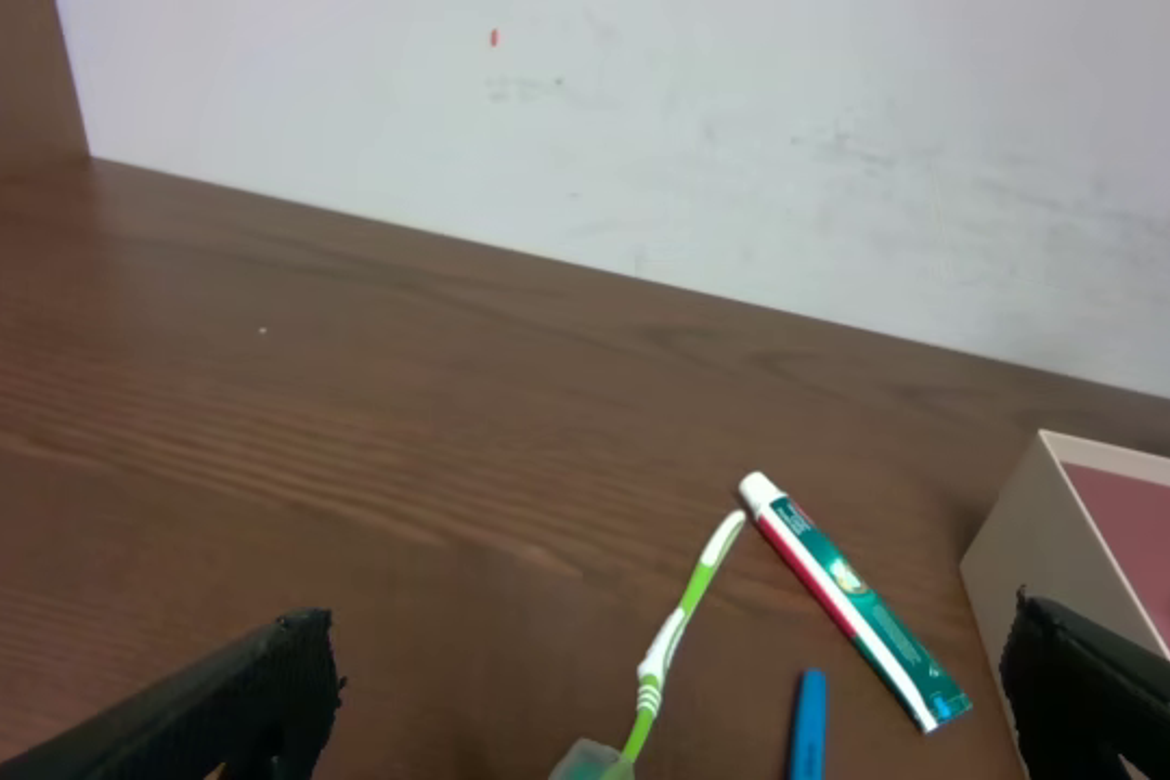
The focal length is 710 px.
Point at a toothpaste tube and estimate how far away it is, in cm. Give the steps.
Position in the image: (895, 653)
Opposite edges: (752, 475), (947, 718)
Size in pixels = sqrt((947 - 752)**2 + (718 - 475)**2) = 312 px
Actual size ~ 14.2 cm
Distance = focal length * actual size / size in pixels = 710 * 14.2 / 312 = 32.3 cm
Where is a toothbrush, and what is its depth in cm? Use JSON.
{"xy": [655, 668], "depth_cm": 27.7}
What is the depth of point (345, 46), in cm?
55.7
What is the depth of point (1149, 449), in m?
0.534
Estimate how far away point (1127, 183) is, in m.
0.538
